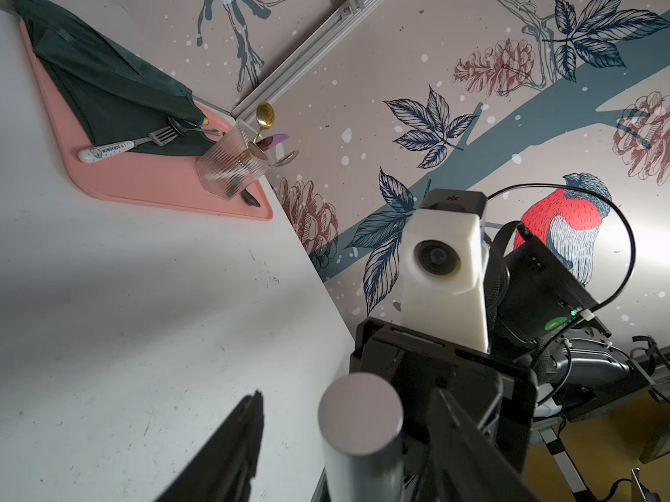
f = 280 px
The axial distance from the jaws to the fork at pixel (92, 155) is 28.6 centimetres.
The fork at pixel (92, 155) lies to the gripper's left.
